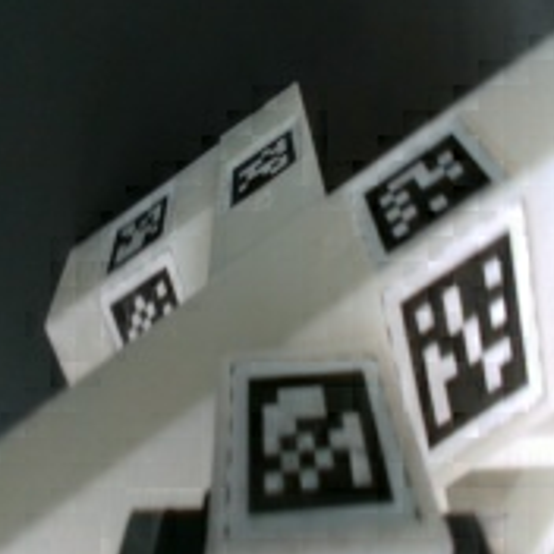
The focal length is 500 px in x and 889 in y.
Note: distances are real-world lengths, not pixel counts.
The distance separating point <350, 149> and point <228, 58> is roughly 5cm.
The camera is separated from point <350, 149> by 19cm.
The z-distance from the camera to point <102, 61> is 17cm.
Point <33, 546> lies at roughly 10cm from the camera.
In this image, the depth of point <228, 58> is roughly 17cm.
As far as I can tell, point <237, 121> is 18cm from the camera.
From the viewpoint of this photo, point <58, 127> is 18cm away.
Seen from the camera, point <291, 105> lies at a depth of 16cm.
